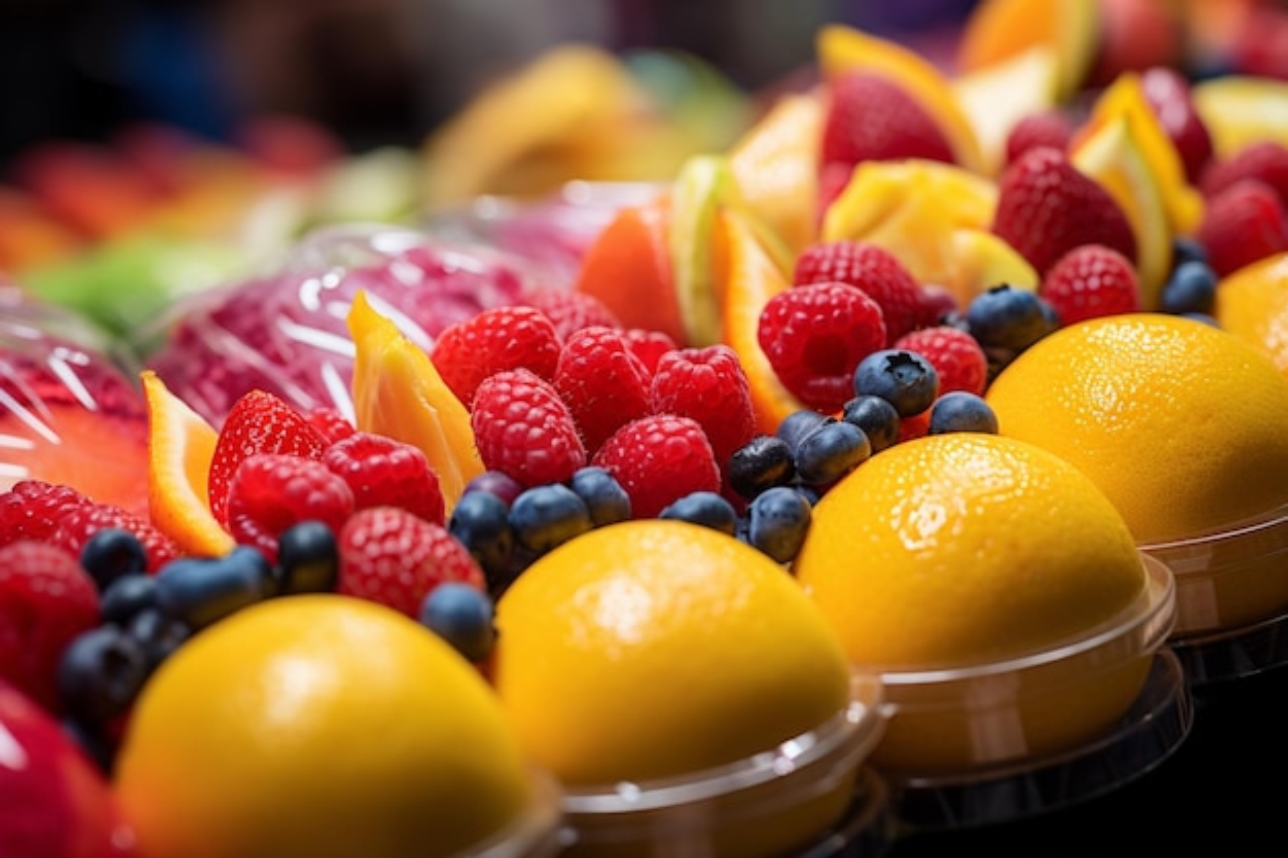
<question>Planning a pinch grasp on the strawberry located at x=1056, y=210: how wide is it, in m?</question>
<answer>0.028 meters</answer>
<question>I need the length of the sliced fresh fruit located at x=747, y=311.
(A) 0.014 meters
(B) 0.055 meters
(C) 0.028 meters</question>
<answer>B</answer>
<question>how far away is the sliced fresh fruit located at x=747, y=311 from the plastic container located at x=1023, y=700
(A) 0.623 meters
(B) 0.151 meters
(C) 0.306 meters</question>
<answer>B</answer>
